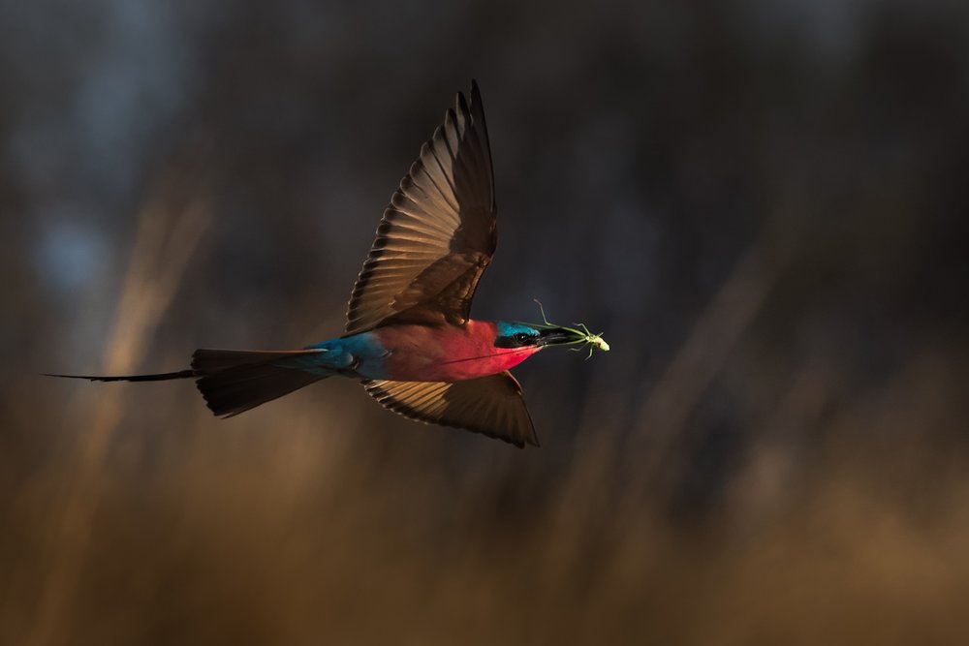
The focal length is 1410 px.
What depth would a depth sensor at the camera report for the carmine bee-eater, in mm?
945 millimetres.
